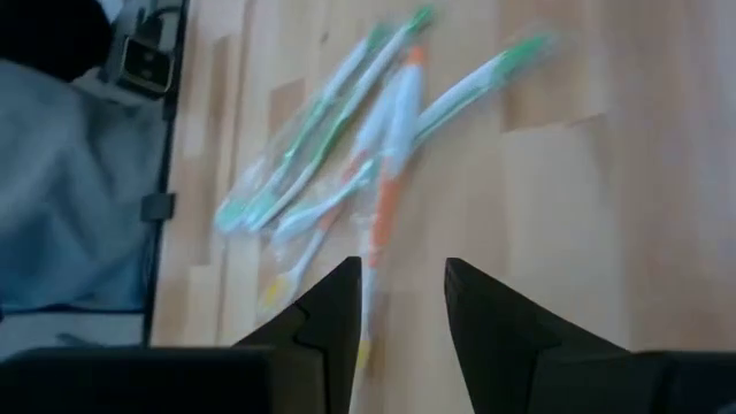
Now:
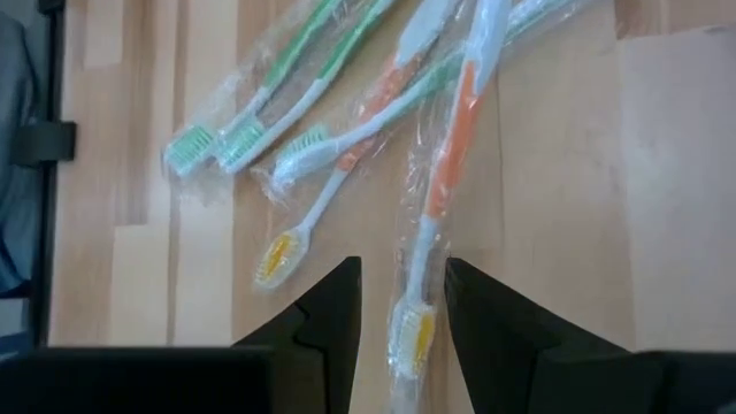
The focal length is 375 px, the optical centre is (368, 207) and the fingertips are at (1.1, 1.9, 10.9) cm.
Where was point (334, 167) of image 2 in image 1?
[315, 227]
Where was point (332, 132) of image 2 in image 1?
[314, 203]
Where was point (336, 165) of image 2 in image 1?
[317, 226]
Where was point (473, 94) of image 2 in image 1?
[392, 178]
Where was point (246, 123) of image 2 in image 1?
[265, 195]
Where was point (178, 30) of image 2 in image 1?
[234, 129]
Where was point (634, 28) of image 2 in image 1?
[515, 123]
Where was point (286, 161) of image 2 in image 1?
[283, 224]
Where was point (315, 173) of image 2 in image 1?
[303, 232]
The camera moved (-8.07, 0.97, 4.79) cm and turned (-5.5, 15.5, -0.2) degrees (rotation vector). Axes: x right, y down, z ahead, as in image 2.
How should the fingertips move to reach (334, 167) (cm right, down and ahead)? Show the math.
Match in image 1: (315, 227)
Lens distortion: small
Without the rotation = (315, 227) rotated by (5.5, -15.5, 0.2) degrees = (205, 191)
Shift in x = 205 - 334 = -129 px
Pixels from centre = 205 - 368 = -163 px
Depth = (focal length * move right - pixels from centre * move ahead) / shift = (375 * (-8.07) - (-163) * 4.79) / (-129) = (-3026.25 - (-780.77)) / (-129) = -2245.48 / (-129) = 17.4 cm
Right of the camera = (x - centre x) * depth / focal length = (334 - 368) * 17.4 / 375 = -1.6 cm
Down from the camera = (y - centre y) * depth / focal length = (167 - 207) * 17.4 / 375 = -1.9 cm
Offset = (right, down, depth) - fingertips = (-1.6, -1.9, 17.4) - (1.1, 1.9, 10.9) = (-2.7, -3.8, 6.5) cm
Would closing now pinch that exact spot? no
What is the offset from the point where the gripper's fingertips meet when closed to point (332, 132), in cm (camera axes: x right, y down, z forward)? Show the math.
Match in image 1: (314, 203)
Lens distortion: small
Without the rotation = (314, 203) rotated by (5.5, -15.5, 0.2) degrees = (203, 164)
Shift in x = 203 - 332 = -129 px
Pixels from centre = 203 - 368 = -165 px
Depth = (focal length * move right - pixels from centre * move ahead) / shift = (375 * (-8.07) - (-165) * 4.79) / (-129) = (-3026.25 - (-790.35)) / (-129) = -2235.9 / (-129) = 17.3 cm
Right of the camera = (x - centre x) * depth / focal length = (332 - 368) * 17.3 / 375 = -1.7 cm
Down from the camera = (y - centre y) * depth / focal length = (132 - 207) * 17.3 / 375 = -3.5 cm
Offset = (right, down, depth) - fingertips = (-1.7, -3.5, 17.3) - (1.1, 1.9, 10.9) = (-2.8, -5.4, 6.4) cm
Would closing now pinch that exact spot? no
